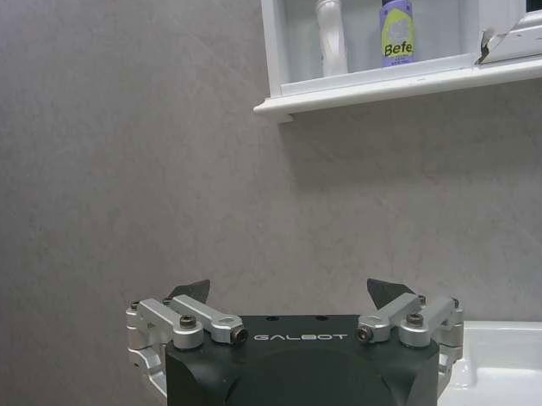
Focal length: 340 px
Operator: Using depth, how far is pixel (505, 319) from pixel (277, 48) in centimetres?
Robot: 55.9 cm
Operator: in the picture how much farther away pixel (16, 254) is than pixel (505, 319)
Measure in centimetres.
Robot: 28.3 cm
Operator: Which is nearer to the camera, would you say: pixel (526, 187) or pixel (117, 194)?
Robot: pixel (526, 187)
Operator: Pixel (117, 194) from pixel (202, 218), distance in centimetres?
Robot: 20.5 cm
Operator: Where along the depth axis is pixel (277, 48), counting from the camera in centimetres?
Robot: 50.0 cm
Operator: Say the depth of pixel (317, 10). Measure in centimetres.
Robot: 50.7 cm
